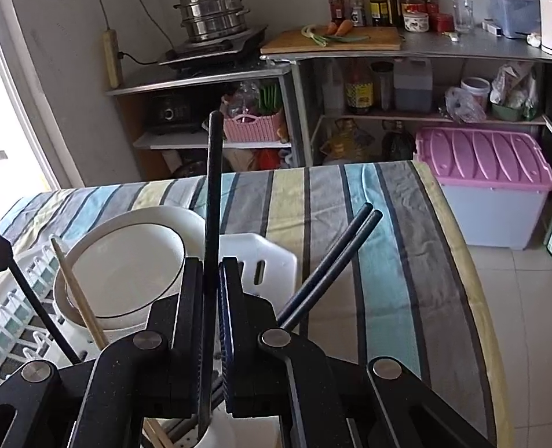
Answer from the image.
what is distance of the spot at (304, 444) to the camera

approx. 0.054 metres

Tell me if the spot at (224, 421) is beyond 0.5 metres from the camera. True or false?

false

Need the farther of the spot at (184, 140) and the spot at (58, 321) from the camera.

the spot at (184, 140)

